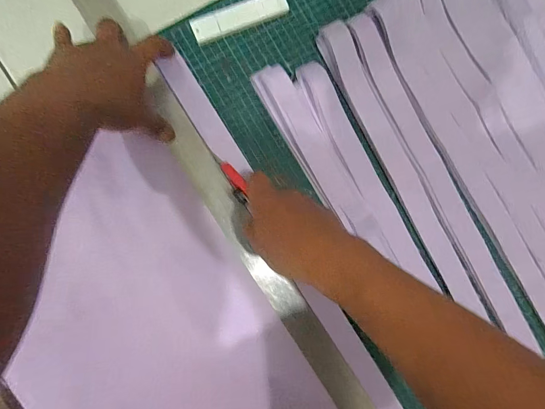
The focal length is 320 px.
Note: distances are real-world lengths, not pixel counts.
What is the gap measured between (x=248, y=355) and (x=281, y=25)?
15.85 inches

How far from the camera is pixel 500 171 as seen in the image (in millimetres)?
419

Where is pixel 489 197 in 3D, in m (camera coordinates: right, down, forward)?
(0.281, -0.009, 0.421)

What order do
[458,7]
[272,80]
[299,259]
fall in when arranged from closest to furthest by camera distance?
[299,259]
[272,80]
[458,7]

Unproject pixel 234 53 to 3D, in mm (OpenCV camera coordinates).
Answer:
(-45, -181, 383)

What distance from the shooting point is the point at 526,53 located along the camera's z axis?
1.403 feet

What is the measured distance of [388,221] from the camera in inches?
15.66

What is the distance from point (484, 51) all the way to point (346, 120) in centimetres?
20.5

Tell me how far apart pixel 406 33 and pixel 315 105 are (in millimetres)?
149

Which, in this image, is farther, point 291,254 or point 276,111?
point 276,111

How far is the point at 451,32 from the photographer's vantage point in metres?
0.41

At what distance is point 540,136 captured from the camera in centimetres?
42.5

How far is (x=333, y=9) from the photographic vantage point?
1.308 feet

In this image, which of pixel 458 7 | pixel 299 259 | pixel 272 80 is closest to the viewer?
pixel 299 259

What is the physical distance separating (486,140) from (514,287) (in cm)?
19.7

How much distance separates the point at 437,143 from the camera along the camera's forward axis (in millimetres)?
407

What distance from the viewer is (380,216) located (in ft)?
1.30

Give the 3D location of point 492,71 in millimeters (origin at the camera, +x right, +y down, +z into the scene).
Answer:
(281, -170, 417)

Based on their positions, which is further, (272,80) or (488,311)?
(488,311)

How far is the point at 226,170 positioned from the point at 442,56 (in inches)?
12.13

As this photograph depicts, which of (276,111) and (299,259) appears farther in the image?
(276,111)

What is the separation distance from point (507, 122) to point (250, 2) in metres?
0.36

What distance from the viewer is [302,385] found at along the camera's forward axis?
1.274 feet
